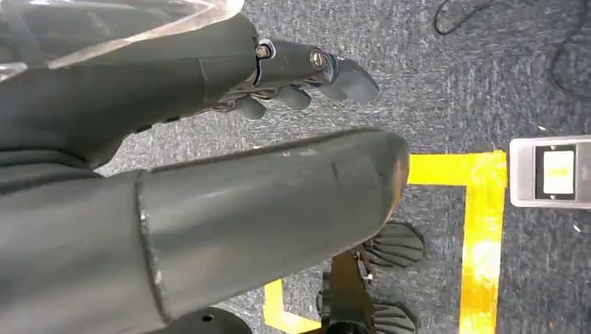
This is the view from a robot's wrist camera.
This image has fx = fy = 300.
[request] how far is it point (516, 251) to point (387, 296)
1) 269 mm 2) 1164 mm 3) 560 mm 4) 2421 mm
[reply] 1
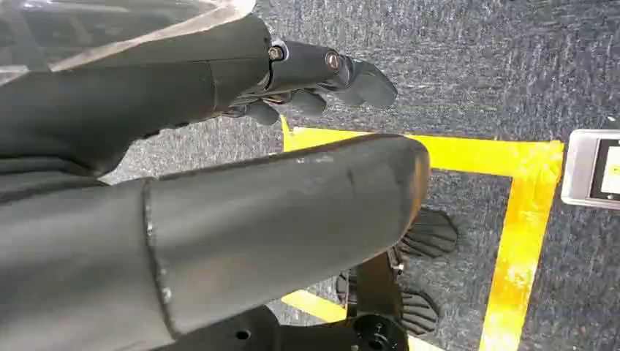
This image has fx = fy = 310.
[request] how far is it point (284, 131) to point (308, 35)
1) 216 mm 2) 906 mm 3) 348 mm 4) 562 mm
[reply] 1
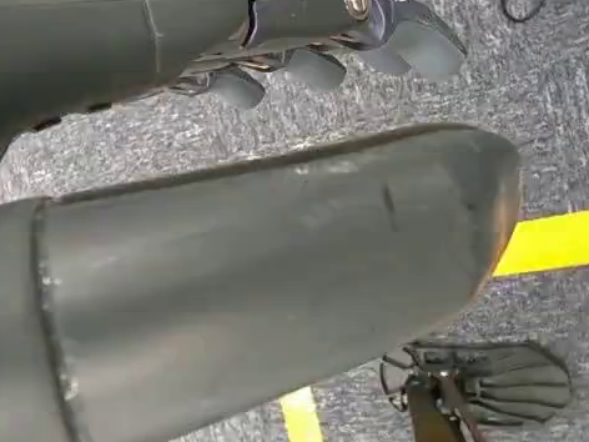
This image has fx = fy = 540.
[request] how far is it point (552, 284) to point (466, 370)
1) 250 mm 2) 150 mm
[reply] 2
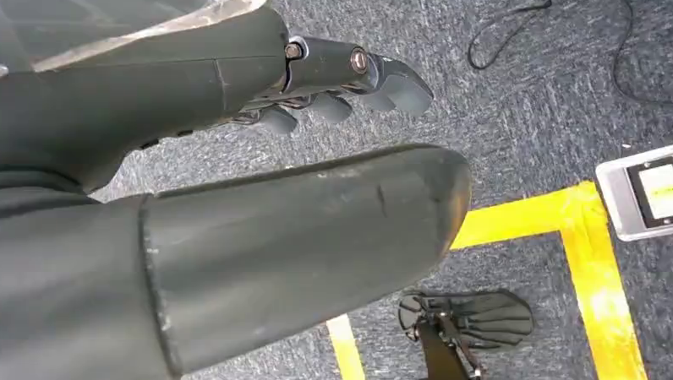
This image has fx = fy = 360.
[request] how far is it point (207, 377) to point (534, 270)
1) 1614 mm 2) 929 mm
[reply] 2
